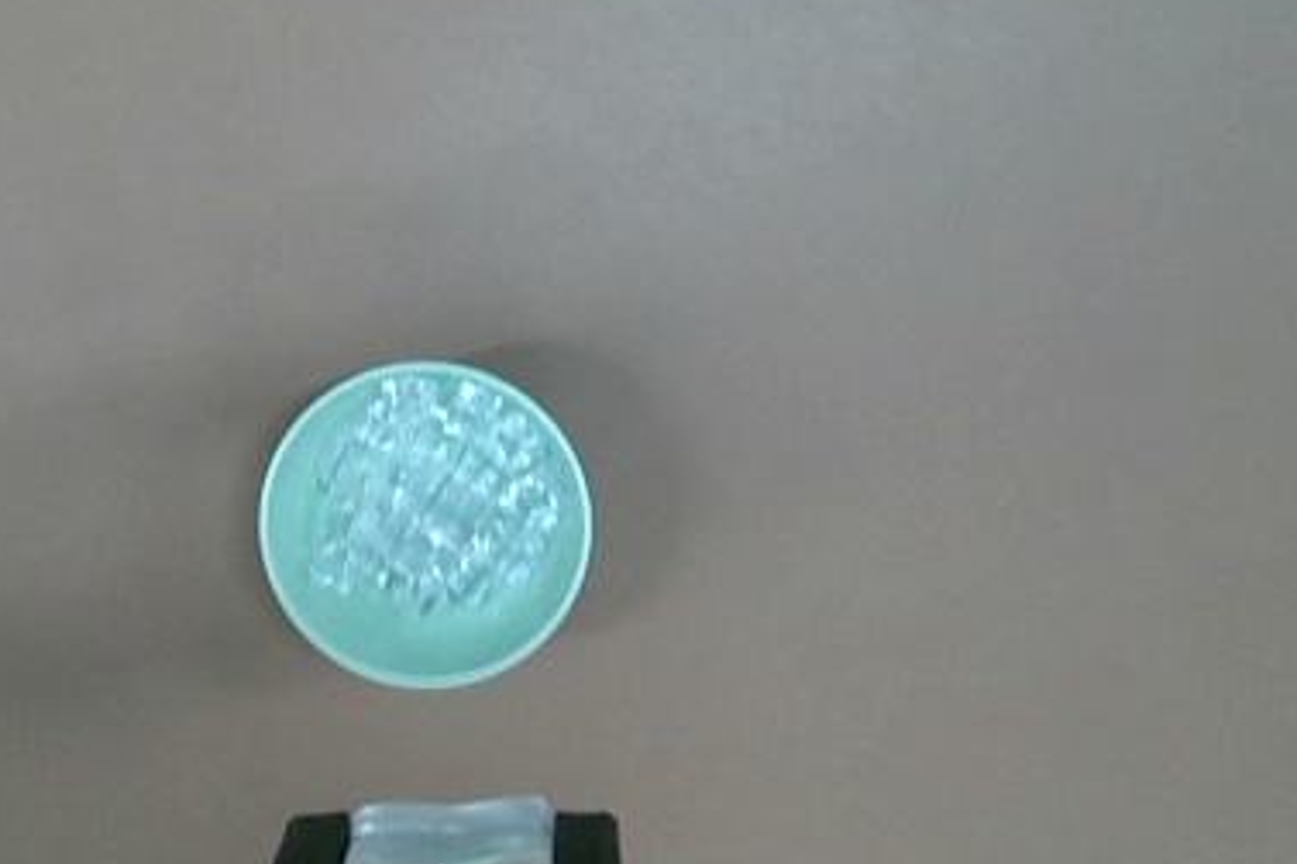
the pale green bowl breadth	136 mm
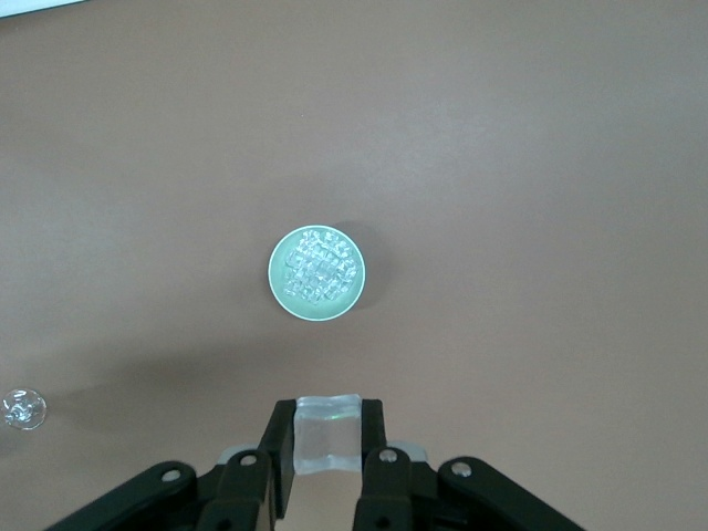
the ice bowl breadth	137 mm
